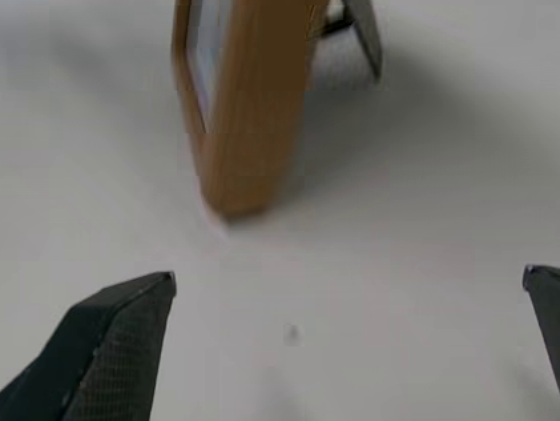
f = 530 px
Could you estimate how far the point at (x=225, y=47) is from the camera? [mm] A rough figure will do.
By my estimate, the point at (x=225, y=47) is 151 mm from the camera.
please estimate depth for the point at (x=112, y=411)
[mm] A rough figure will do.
From the viewpoint of this photo, the point at (x=112, y=411) is 70 mm away.
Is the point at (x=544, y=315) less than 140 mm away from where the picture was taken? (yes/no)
yes
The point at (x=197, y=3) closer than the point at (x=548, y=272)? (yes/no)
no
